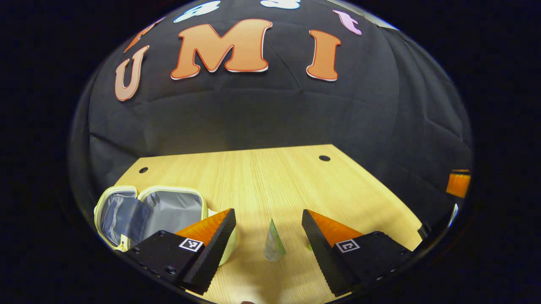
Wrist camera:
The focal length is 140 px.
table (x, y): x=270, y=177
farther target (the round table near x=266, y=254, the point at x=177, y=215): No round table visible
